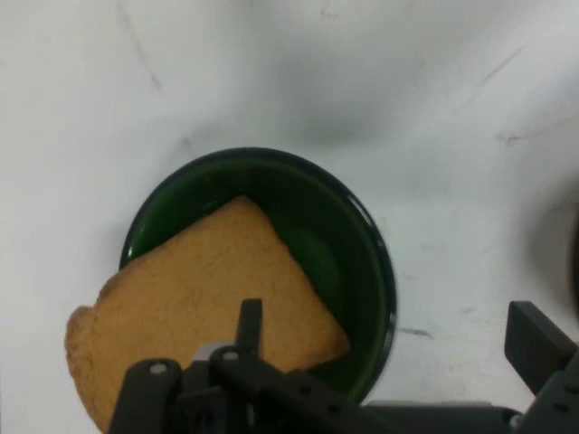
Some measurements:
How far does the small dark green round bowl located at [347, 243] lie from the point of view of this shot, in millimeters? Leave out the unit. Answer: 286
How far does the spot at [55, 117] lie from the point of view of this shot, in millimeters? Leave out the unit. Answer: 376
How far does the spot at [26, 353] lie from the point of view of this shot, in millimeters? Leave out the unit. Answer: 395
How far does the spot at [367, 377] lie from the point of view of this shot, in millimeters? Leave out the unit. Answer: 263
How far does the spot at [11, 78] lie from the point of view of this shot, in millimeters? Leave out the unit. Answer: 385
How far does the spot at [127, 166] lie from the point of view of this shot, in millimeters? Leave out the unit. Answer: 362
